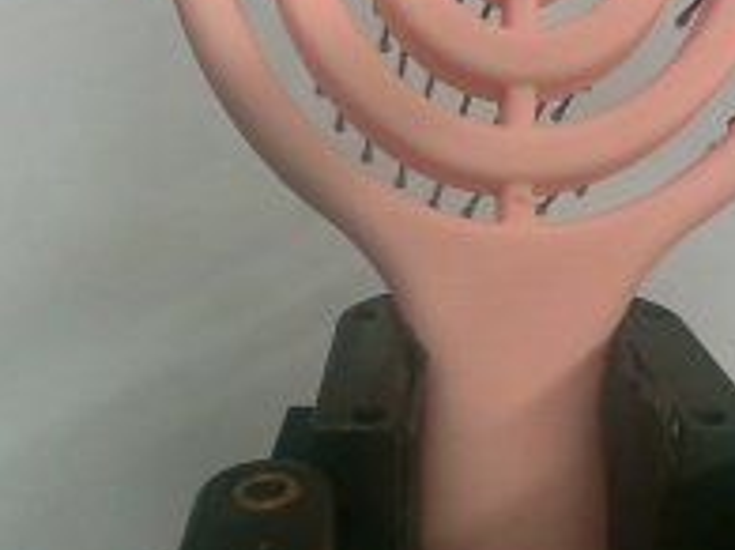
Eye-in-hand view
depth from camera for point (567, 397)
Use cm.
I'd say 7.3 centimeters.
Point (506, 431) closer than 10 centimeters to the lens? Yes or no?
Yes.
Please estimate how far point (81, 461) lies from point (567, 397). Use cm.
It comes to 14.3 centimeters.
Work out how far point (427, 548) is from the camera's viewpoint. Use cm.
I'd estimate 7.4 centimeters.
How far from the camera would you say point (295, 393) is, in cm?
18.8 centimeters, roughly.
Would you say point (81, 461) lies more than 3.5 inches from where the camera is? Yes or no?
Yes.
